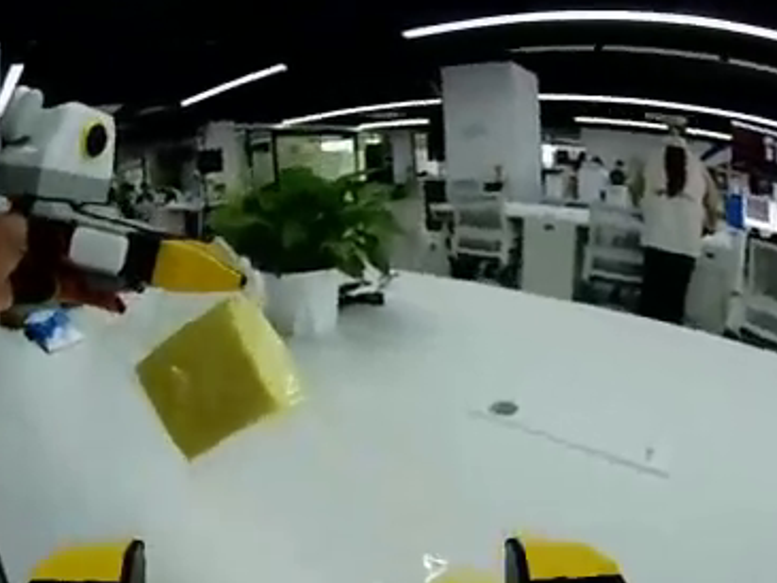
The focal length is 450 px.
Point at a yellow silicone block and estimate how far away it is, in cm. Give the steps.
Location: (224, 371)
Endpoints: (190, 321), (246, 426)
Size in pixels = sqrt((246 - 190)^2 + (426 - 321)^2) = 119 px
Actual size ≈ 6.9 cm
Distance = focal length * actual size / size in pixels = 450 * 6.9 / 119 = 26.1 cm
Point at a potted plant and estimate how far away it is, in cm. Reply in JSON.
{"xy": [309, 228], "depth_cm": 78.1}
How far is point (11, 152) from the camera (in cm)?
21.0
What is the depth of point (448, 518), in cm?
40.5
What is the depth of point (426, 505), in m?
0.424
